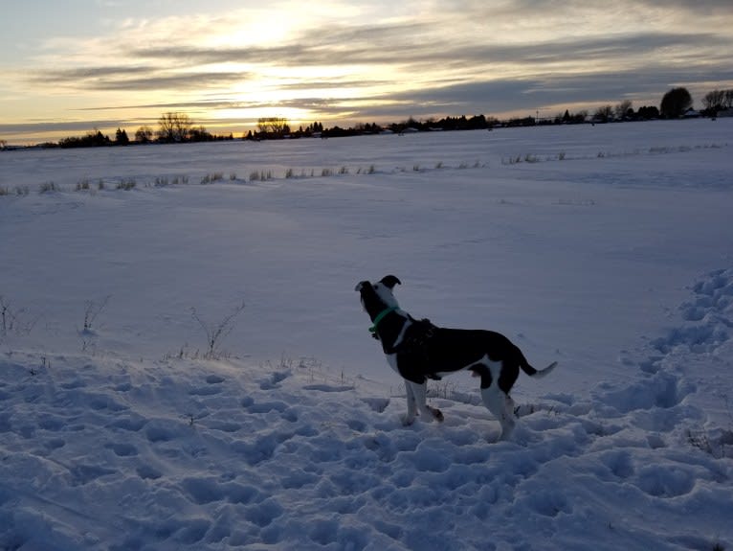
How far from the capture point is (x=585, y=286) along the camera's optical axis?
9.67 m

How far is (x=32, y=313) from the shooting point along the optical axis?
8.36 m

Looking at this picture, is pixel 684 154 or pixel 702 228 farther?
pixel 684 154

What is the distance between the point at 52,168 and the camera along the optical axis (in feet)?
128

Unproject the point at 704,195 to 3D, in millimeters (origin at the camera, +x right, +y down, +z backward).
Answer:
(11427, -2683, -17875)

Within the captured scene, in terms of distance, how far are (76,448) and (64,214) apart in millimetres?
14473

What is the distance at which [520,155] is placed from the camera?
38.7 m

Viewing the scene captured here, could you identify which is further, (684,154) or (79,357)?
(684,154)

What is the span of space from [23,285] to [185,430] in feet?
23.0

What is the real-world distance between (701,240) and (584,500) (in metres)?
10.5

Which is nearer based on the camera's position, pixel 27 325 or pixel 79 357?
pixel 79 357

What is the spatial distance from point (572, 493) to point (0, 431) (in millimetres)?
4819

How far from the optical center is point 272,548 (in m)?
3.42

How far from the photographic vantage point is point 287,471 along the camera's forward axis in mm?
4262

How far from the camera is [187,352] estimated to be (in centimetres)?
705

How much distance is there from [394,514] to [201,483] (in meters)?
1.50

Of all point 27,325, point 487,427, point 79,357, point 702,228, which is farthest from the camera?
point 702,228

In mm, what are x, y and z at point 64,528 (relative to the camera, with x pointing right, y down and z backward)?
(-1981, 1658, -3473)

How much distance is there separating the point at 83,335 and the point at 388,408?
473 centimetres

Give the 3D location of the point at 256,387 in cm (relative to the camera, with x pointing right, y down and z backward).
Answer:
(-121, 123, -582)

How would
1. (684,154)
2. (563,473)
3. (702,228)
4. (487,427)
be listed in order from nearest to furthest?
(563,473) < (487,427) < (702,228) < (684,154)

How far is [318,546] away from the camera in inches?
136

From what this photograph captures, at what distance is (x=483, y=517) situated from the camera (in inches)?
147
